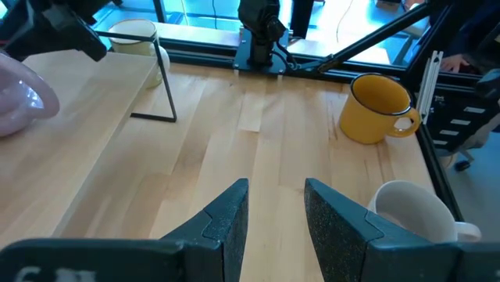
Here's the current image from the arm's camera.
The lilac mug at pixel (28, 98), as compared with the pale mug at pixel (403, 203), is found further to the left in the image.
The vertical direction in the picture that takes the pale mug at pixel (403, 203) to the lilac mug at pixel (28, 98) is up.
